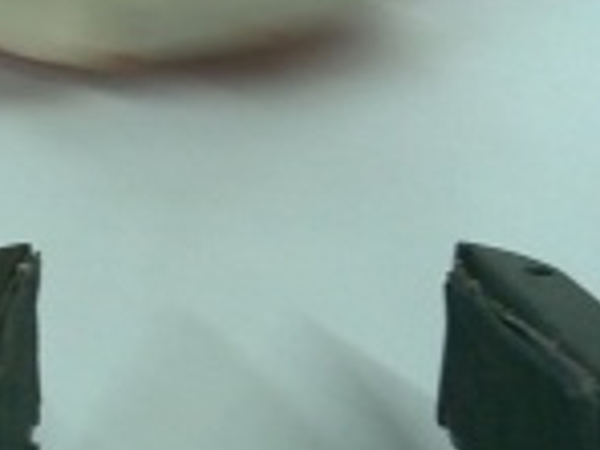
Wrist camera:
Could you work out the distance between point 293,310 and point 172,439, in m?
0.029 m

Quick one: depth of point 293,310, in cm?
14.3 cm

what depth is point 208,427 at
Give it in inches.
5.1 in

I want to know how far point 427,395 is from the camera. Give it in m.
0.137 m

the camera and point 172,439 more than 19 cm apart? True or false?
false

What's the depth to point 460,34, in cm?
18.0 cm

